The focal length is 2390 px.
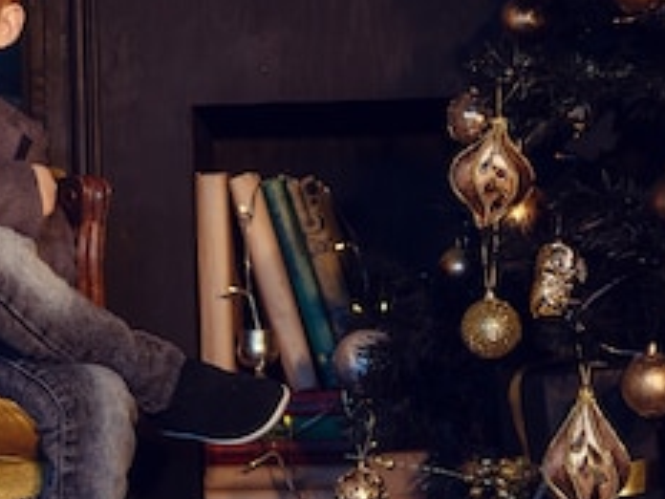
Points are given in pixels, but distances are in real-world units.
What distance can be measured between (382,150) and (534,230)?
959mm

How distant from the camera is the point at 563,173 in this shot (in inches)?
148

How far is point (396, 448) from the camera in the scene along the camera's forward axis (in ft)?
12.6

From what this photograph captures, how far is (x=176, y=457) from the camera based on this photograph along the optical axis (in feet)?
13.6

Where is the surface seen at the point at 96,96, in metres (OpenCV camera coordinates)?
(-0.41, -0.27, 4.15)

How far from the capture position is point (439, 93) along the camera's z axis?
4.14m

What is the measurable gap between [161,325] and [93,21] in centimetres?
54

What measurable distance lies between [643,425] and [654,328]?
14 cm

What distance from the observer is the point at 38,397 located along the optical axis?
3.57m

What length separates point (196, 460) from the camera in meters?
4.15

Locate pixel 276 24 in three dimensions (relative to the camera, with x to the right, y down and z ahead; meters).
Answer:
(-0.10, -0.39, 4.15)

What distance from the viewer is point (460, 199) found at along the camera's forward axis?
3.67 m

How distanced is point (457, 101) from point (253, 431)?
0.61 metres

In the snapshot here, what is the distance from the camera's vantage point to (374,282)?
13.0 feet

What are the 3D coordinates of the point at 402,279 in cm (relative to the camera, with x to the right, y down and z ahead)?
(11, 5, 386)

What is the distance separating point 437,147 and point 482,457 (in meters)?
0.96

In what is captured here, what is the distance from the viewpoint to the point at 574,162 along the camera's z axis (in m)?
3.80

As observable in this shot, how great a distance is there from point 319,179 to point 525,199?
94 centimetres
